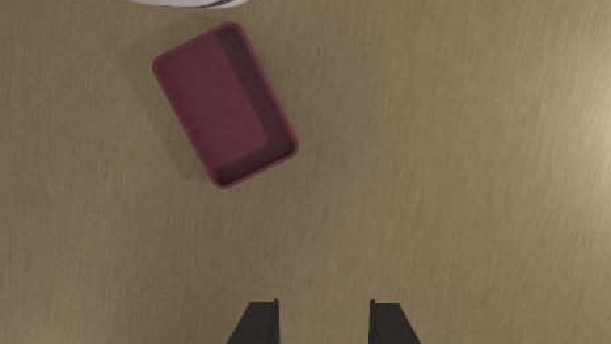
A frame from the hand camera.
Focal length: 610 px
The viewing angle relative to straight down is 15 deg.
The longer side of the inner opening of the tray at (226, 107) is 6.7 cm.
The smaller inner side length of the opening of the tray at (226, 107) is 4.2 cm.
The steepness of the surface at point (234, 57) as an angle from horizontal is 0 deg.
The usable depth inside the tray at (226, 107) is 0.8 cm.
